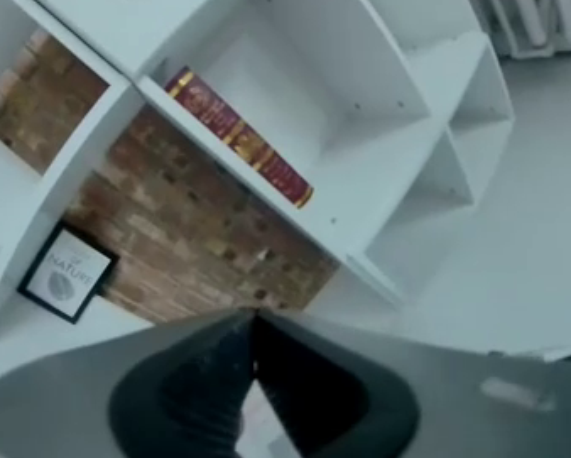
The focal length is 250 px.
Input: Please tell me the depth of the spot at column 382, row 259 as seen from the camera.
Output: Approx. 70.6 centimeters.
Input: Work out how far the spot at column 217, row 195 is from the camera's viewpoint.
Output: Approx. 61.7 centimeters.
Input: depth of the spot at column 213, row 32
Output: Approx. 41.3 centimeters.
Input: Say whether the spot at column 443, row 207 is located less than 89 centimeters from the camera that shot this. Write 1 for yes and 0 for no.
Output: 1
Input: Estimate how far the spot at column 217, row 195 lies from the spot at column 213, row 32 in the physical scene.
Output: Approx. 37.9 centimeters.
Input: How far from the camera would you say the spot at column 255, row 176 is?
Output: Approx. 32.1 centimeters.
